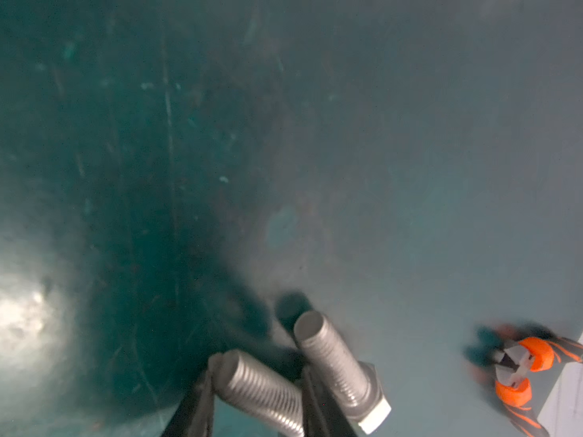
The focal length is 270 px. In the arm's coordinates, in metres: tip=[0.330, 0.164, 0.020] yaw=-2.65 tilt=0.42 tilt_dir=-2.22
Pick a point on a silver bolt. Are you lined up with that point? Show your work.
Silver bolt: pixel (259, 395)
Spot straight below the gripper: (253, 383)
Error right in the image ≈ -0.001 m
Error up in the image ≈ 0.002 m
Image right, in the arm's axes = (cos(yaw), sin(yaw)) = (cos(-2.65), sin(-2.65)) = (-0.882, -0.472)
Image up, in the arm's axes = (-sin(yaw), cos(yaw)) = (0.472, -0.882)
Move = error right · image right + error up · image up = -0.001 · (-0.882, -0.472) + 0.002 · (0.472, -0.882) = (0.002, -0.001) m
Target = tip + move = (0.330, 0.164) + (0.002, -0.001) = (0.332, 0.163) m
Distance to move = √(0.002² + (-0.001)²) = 0.002 m
Lined up (within 0.02 m)? 0.002 < 0.02, so yes
